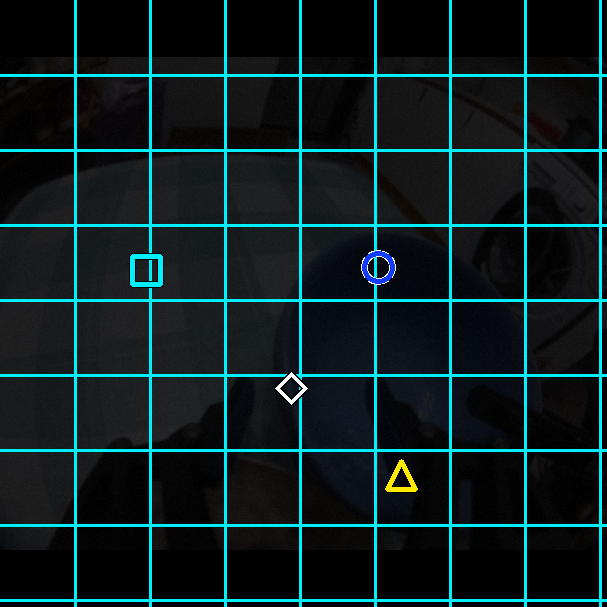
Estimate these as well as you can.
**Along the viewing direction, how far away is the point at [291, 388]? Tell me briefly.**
It's 90 millimetres away.

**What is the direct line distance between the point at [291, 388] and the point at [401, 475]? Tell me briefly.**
It comes to 49 millimetres.

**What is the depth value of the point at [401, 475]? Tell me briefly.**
60 millimetres.

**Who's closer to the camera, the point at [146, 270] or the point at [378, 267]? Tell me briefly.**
The point at [378, 267] is the nearer one.

